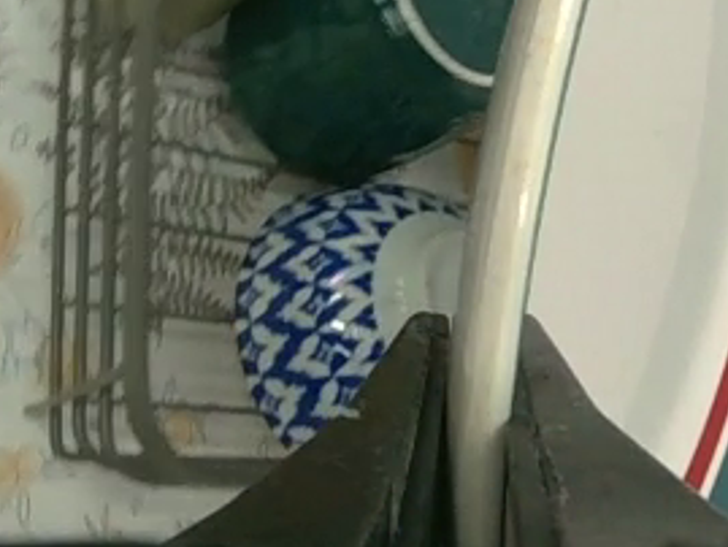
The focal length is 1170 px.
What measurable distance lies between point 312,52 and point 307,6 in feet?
0.051

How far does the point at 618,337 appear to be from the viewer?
20.3 cm

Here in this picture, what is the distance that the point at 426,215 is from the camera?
0.401m

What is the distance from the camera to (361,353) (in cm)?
37.7

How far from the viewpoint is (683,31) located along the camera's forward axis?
19.8cm

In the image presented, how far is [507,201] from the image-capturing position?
0.354 feet

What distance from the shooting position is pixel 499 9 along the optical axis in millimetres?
398

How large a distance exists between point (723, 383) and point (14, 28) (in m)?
0.280

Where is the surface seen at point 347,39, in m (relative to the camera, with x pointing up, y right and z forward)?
(0.076, -0.004, 0.380)

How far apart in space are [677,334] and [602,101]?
5.8 centimetres

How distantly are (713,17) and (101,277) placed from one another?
250mm

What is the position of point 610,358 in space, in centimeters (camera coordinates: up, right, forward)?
(-1.5, 4.3, 20.2)

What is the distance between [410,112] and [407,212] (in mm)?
35

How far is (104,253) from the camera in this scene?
0.377 meters

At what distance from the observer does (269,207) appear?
1.472 feet

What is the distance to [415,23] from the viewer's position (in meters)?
0.366

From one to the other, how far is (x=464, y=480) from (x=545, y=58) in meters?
0.041

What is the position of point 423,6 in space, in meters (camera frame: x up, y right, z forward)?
(0.086, 0.020, 0.371)
